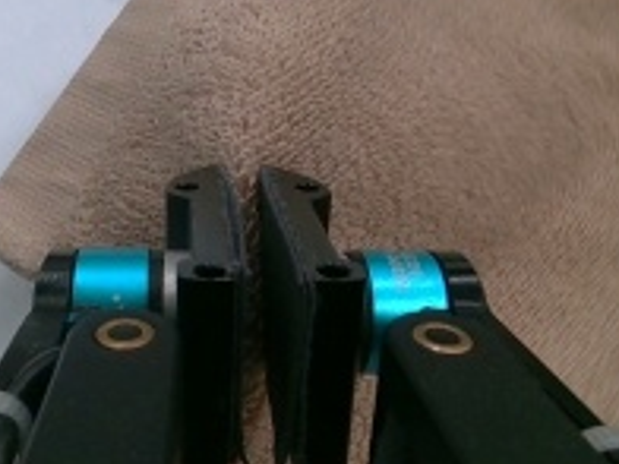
<question>Locate the towel and estimate the distance from the camera (cm).</question>
<answer>(x=528, y=83), 20.1cm</answer>
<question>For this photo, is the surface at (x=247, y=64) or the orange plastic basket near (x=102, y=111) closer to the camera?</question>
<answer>There isn't an orange plastic basket in this view.</answer>
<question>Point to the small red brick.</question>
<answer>I can't tell, because I don't see any small red brick.</answer>
<question>Compared to the surface at (x=427, y=358), how much farther from the lens is the surface at (x=14, y=80)? [cm]</question>
<answer>9.8cm</answer>
<question>How far back from the lens is the surface at (x=367, y=279)? [cm]</question>
<answer>8.7cm</answer>
